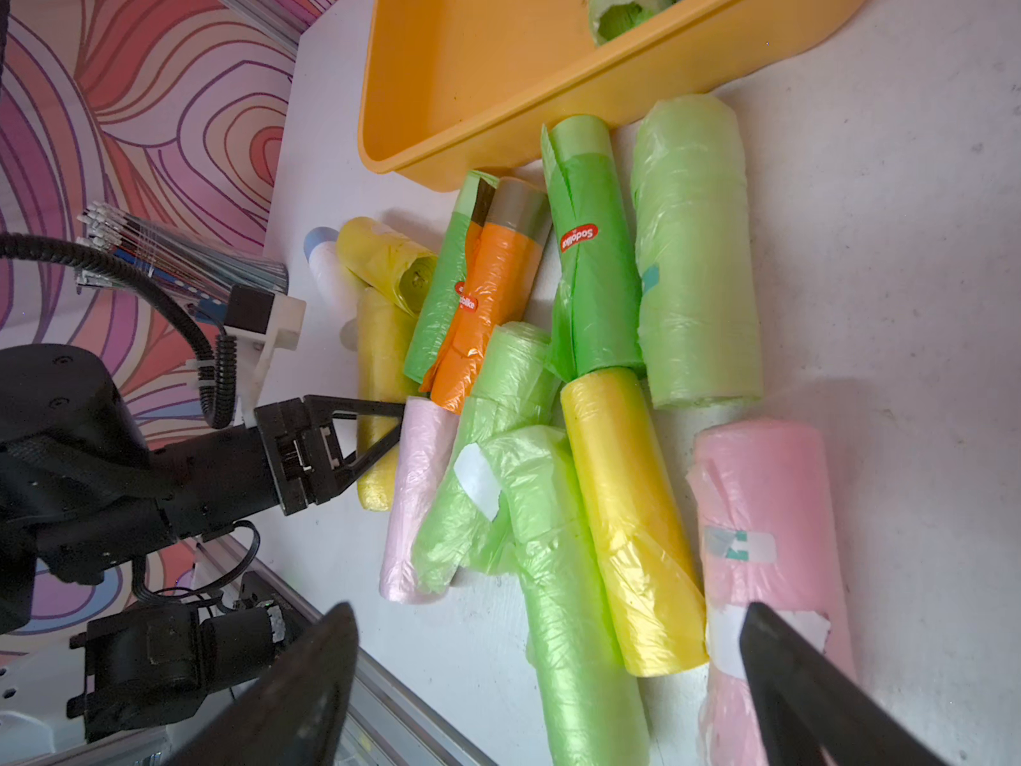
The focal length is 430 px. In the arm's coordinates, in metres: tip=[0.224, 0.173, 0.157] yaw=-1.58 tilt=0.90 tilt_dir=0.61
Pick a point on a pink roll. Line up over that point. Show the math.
Pink roll: pixel (757, 477)
Going straight down, the gripper lands at: (699, 564)
Gap right in the image ≈ 0.026 m
Gap up in the image ≈ 0.033 m
Image right, in the arm's axes = (cos(yaw), sin(yaw)) = (cos(-1.58), sin(-1.58)) = (-0.009, -1.000)
Image up, in the arm's axes = (-sin(yaw), cos(yaw)) = (1.000, -0.009)
Move = gap right × image right + gap up × image up = 0.026 × (-0.009, -1.000) + 0.033 × (1.000, -0.009) = (0.033, -0.026) m
Target = tip + move = (0.224, 0.173) + (0.033, -0.026) = (0.257, 0.147) m
Length of the move = √(0.033² + (-0.026)²) = 0.042 m
Lined up before the move (within 0.02 m)? 0.042 ≥ 0.02, so no
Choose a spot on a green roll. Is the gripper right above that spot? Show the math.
Green roll: pixel (596, 309)
Going straight down, the gripper lands at: (699, 564)
Gap right in the image ≈ -0.045 m
Gap up in the image ≈ 0.116 m
Image right, in the arm's axes = (cos(yaw), sin(yaw)) = (cos(-1.58), sin(-1.58)) = (-0.009, -1.000)
Image up, in the arm's axes = (-sin(yaw), cos(yaw)) = (1.000, -0.009)
Move = gap right × image right + gap up × image up = -0.045 × (-0.009, -1.000) + 0.116 × (1.000, -0.009) = (0.116, 0.044) m
Target = tip + move = (0.224, 0.173) + (0.116, 0.044) = (0.340, 0.217) m
Length of the move = √(0.116² + 0.044²) = 0.124 m
Lined up (within 0.02 m)? 0.124 ≥ 0.02, so no
